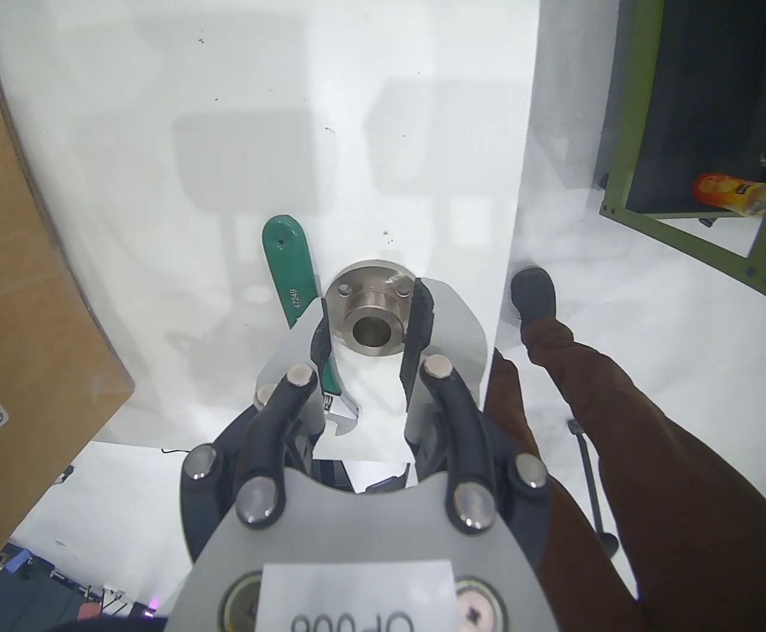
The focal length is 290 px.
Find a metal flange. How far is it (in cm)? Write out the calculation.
Pixel: (371, 318)
Edges: (360, 353), (374, 259)
Span in pixels = sqrt((374 - 360)^2 + (353 - 259)^2) = 95 px
Real span ≈ 4.7 cm
Depth = focal length * real span / span in pixels = 290 * 4.7 / 95 = 14.3 cm
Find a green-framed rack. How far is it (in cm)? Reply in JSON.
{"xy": [634, 149], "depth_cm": 48.9}
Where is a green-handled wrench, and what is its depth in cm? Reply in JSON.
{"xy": [293, 281], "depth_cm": 14.7}
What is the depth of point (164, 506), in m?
1.72
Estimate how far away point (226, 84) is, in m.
0.11
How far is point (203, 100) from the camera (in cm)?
11.5
